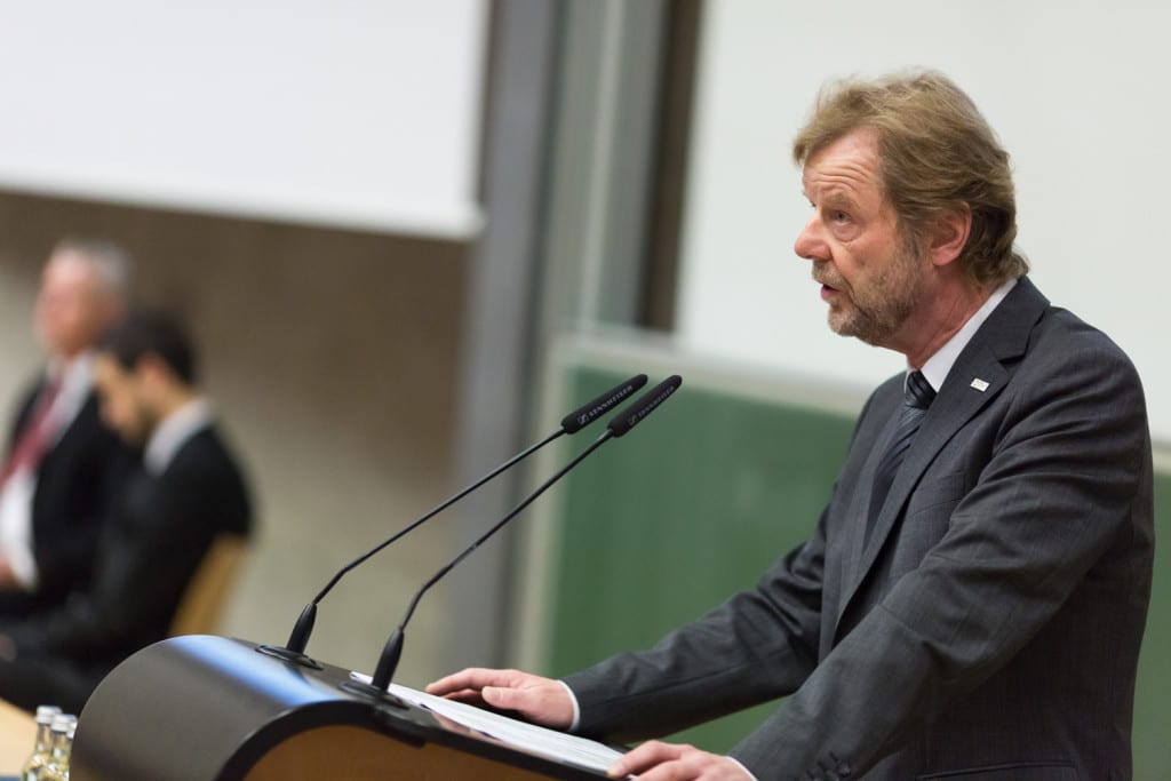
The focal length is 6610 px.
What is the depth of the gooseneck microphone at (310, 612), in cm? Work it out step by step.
Edges: (275, 654), (625, 379)
Actual size across the view ≈ 40.7 cm
Apparent size = √((625 − 275)² + (654 − 379)²) = 445 px
Distance = focal length × actual size ÷ apparent size = 6610 × 40.7 ÷ 445 = 604.6 cm
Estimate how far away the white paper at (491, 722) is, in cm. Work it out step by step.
Edges: (388, 691), (620, 759)
Actual size across the view ≈ 21.8 cm
Apparent size = √((620 − 388)² + (759 − 691)²) = 242 px
Distance = focal length × actual size ÷ apparent size = 6610 × 21.8 ÷ 242 = 595.4 cm
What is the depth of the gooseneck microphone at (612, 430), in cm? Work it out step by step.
Edges: (667, 377), (370, 686)
Actual size across the view ≈ 39.1 cm
Apparent size = √((667 − 370)² + (686 − 377)²) = 429 px
Distance = focal length × actual size ÷ apparent size = 6610 × 39.1 ÷ 429 = 602.4 cm
